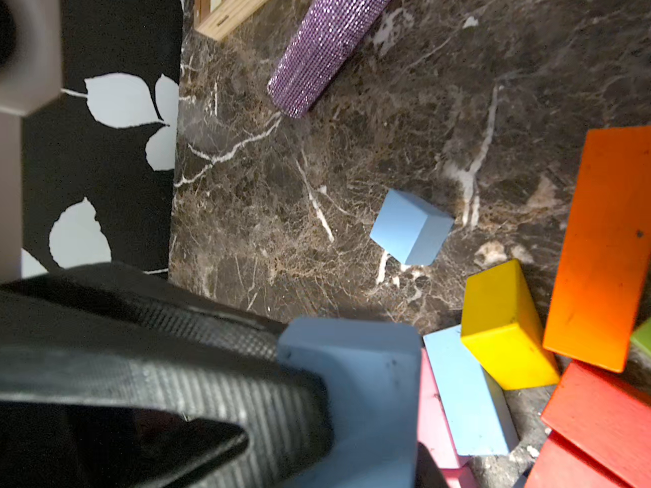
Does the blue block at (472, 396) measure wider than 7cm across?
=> Nope
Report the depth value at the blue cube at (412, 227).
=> 18.3cm
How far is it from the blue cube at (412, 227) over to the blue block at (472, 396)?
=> 8.7cm
